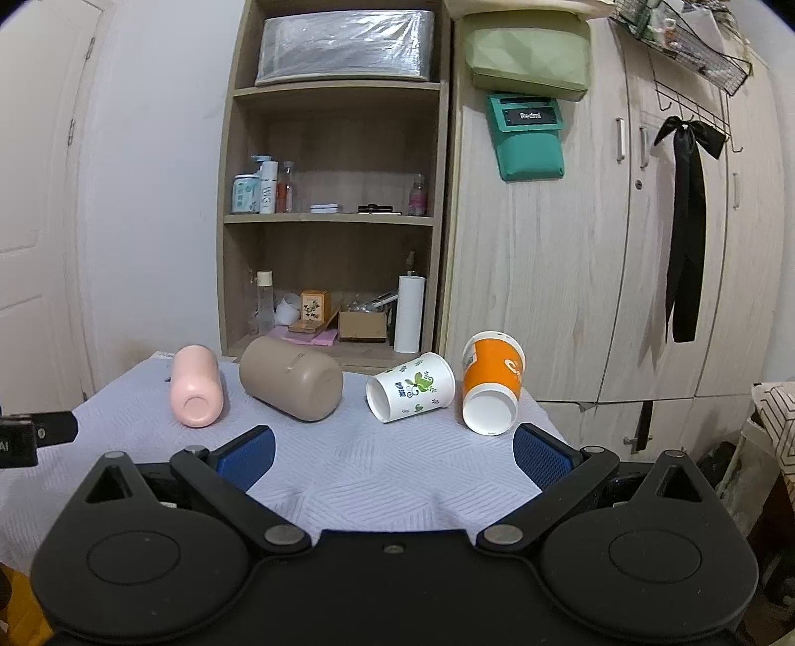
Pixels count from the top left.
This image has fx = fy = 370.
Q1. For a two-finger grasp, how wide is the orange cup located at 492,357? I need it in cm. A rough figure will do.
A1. 7 cm

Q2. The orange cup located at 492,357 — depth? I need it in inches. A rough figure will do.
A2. 17 in

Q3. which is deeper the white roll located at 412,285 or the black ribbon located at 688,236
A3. the white roll

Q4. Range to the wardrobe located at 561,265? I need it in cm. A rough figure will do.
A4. 68 cm

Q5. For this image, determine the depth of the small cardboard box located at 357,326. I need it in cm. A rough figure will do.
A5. 91 cm

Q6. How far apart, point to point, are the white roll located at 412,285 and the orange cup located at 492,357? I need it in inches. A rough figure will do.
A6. 17 in

